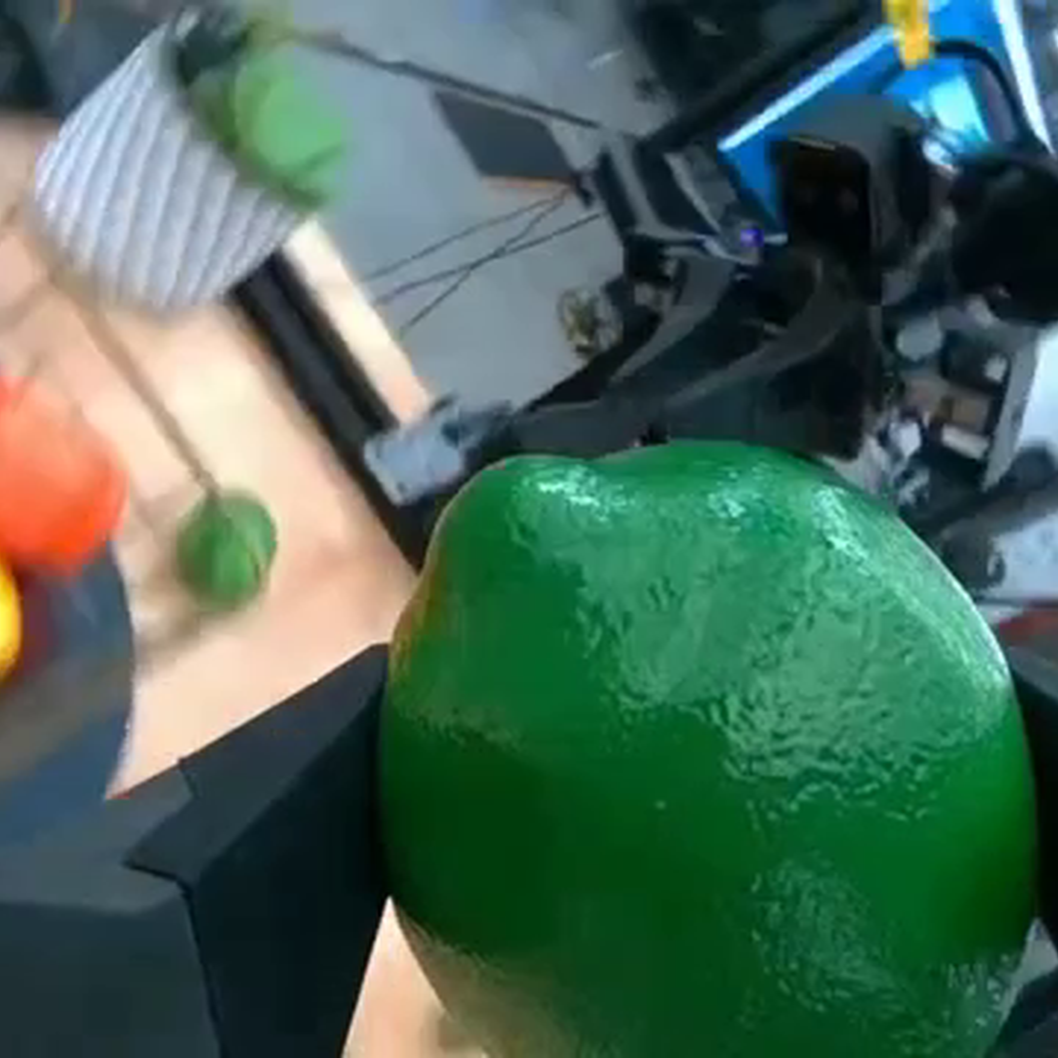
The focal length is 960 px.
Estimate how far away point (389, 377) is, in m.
0.821
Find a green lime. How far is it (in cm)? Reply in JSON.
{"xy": [706, 733], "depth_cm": 7.2}
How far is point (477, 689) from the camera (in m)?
0.077
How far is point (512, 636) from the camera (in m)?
0.077
